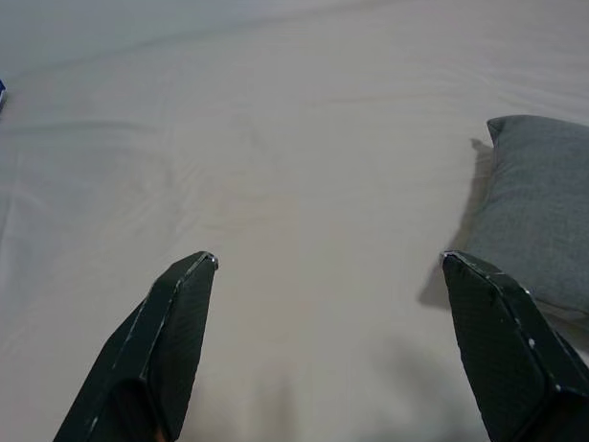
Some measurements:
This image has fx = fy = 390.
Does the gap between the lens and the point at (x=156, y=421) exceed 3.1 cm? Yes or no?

yes

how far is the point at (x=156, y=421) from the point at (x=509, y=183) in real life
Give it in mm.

distance from the point at (x=509, y=183) to the point at (x=156, y=421) is roughly 390 mm

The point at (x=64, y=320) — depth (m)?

From the viewpoint of this photo, the point at (x=64, y=320) is 0.417 m away.

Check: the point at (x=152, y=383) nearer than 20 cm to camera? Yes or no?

yes

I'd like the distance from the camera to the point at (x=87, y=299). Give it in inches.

In camera coordinates, the point at (x=87, y=299) has a depth of 16.9 in.

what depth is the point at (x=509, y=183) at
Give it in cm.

The point at (x=509, y=183) is at a depth of 37.3 cm.

